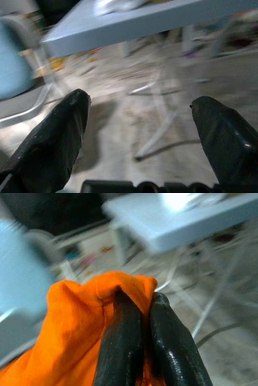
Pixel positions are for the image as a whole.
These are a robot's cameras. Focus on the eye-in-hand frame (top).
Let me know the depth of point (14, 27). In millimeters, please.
That's 812 millimeters.
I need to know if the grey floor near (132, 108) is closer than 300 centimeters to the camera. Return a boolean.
true
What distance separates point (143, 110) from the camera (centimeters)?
The camera is 108.3 centimeters from point (143, 110).
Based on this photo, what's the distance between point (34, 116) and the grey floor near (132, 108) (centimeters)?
I get 59.7 centimeters.
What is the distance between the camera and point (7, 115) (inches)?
I'd say 28.2 inches.
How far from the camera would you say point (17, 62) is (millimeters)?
Around 807 millimeters.
